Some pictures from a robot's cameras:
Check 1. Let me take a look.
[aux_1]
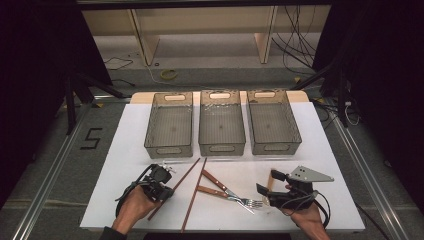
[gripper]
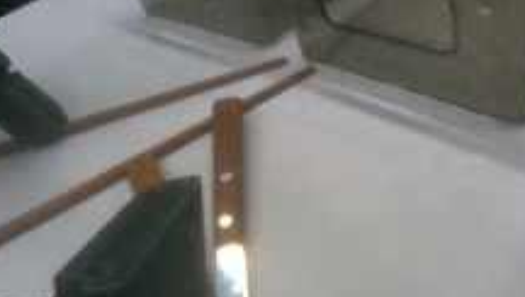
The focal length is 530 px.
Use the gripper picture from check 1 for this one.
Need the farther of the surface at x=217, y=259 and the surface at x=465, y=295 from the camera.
The surface at x=217, y=259 lies farther out.
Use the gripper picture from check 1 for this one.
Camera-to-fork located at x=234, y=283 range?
The depth is 21.2 centimeters.
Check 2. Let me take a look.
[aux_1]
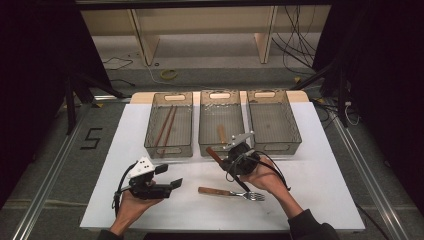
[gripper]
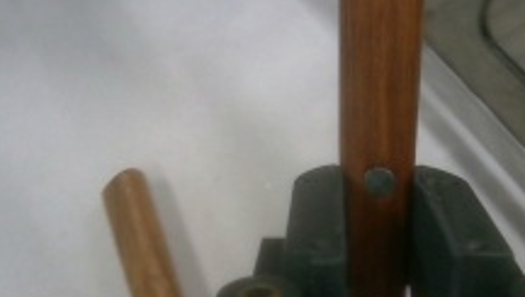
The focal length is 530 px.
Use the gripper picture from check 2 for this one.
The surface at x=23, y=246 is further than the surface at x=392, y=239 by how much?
The surface at x=23, y=246 is farther by 10.9 centimeters.
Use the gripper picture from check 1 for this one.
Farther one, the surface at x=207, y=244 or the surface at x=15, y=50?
The surface at x=15, y=50 is farther.
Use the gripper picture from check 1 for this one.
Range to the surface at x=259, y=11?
About 33.9 centimeters.
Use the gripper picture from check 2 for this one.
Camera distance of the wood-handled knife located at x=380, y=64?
8.0 centimeters or so.
